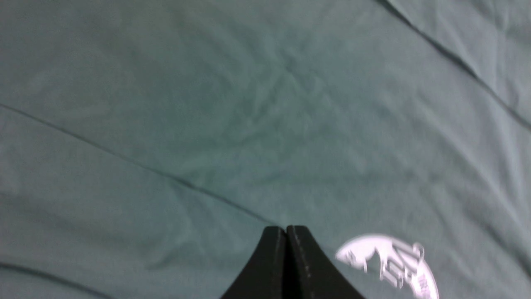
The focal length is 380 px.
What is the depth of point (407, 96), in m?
0.324
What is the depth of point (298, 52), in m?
0.330
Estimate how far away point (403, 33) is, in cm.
34.3
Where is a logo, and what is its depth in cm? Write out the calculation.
Pixel: (404, 268)
Edge pixels: (352, 239), (433, 278)
Size in the image = √((433 - 352)² + (278 - 239)²) = 90 px
Real size ≈ 6.6 cm
Distance from the camera = focal length × real size / size in the image = 380 × 6.6 / 90 = 27.9 cm
